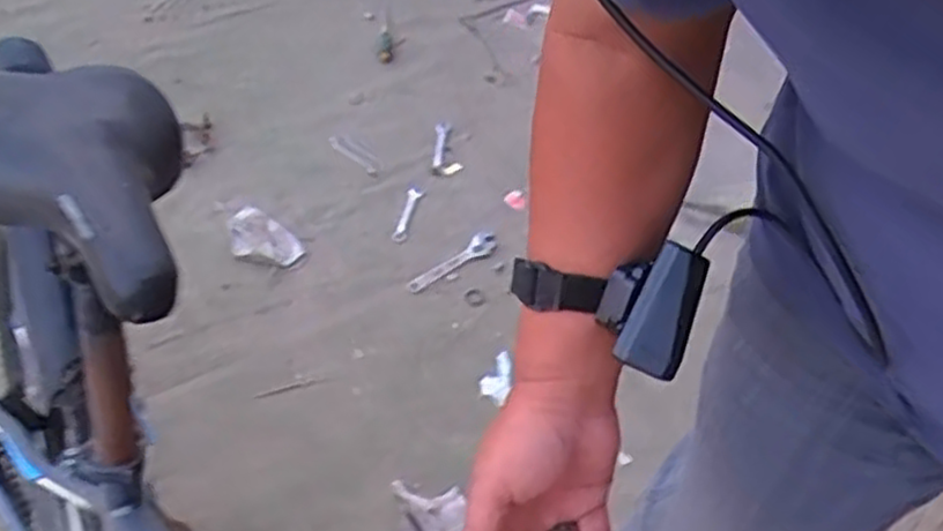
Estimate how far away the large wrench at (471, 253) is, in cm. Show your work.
Edges: (412, 293), (495, 234)
True size parallel to the image plane ≈ 17.6 cm
Size in the image = sqrt((495 - 412)^2 + (293 - 234)^2) = 102 px
Focal length ≈ 840 px
Distance from the camera = focal length * true size / size in the image = 840 * 17.6 / 102 = 144.9 cm
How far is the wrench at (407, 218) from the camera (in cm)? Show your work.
Edges: (417, 188), (396, 242)
True size parallel to the image plane ≈ 10.5 cm
Size in the image = sqrt((417 - 396)^2 + (242 - 188)^2) = 58 px
Distance from the camera = focal length * true size / size in the image = 840 * 10.5 / 58 = 152.1 cm
